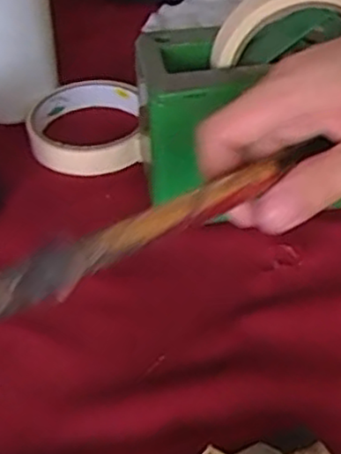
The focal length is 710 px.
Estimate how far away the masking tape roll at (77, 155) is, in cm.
48.7
